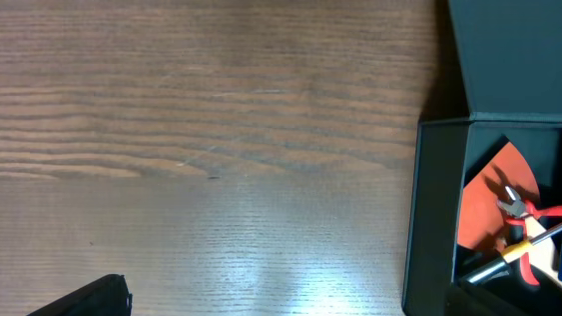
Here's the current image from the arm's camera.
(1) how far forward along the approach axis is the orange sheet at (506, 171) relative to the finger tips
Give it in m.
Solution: 0.185 m.
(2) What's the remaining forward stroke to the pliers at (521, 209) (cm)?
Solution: About 15.6 cm.
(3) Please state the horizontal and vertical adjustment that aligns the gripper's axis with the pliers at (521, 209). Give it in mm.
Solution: The in-plane displacement from the gripper axis to the pliers at (521, 209) amounts to 192 mm to the right and 65 mm down.
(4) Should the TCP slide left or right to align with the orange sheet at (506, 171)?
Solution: My answer: right.
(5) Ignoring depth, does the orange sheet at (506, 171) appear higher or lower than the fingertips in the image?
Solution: The orange sheet at (506, 171) is higher in the image.
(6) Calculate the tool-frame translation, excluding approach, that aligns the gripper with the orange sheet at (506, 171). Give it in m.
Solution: Move 0.191 m to the right and 0.044 m down.
